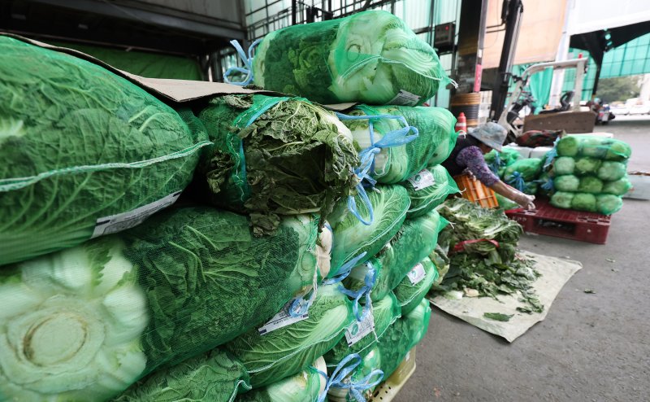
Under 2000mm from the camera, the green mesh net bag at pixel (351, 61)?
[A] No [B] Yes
[B] Yes
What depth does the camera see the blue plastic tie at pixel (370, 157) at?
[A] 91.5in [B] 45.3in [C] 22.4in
[B] 45.3in
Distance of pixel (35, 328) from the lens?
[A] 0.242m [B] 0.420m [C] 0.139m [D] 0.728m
[D] 0.728m
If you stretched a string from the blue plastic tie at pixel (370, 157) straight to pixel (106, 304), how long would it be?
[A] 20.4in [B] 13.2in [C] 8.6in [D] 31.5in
[D] 31.5in
